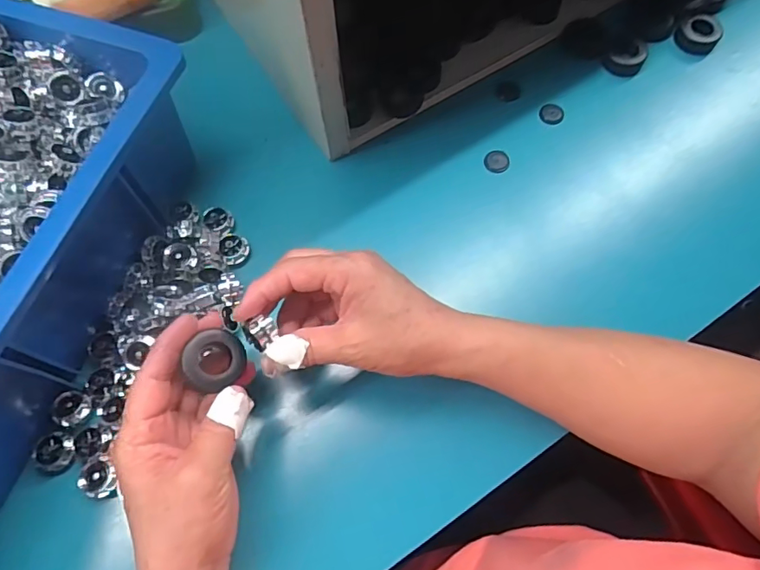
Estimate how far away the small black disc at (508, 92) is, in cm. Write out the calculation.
Edge pixels: (495, 91), (521, 91)
Real size ≈ 2.4 cm
Size in the image = 521 − 495 = 26 px
Focal length ≈ 520 px
Distance from the camera = focal length × real size ÷ size in the image = 520 × 2.4 ÷ 26 = 48.0 cm
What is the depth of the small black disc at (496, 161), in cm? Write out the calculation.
Edge pixels: (483, 161), (510, 161)
Real size ≈ 2.3 cm
Size in the image = 510 − 483 = 27 px
Distance from the camera = focal length × real size ÷ size in the image = 520 × 2.3 ÷ 27 = 44.3 cm
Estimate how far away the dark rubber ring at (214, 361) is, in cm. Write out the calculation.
Edge pixels: (180, 361), (247, 361)
Real size ≈ 4.1 cm
Size in the image = 247 − 180 = 67 px
Distance from the camera = focal length × real size ÷ size in the image = 520 × 4.1 ÷ 67 = 31.8 cm
